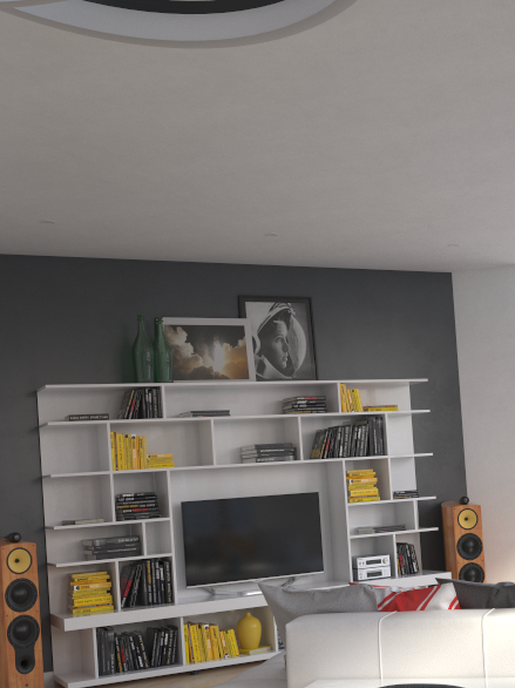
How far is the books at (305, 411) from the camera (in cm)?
803.6
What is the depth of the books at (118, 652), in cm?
714.8
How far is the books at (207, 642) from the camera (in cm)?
742.8
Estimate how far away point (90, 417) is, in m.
7.19
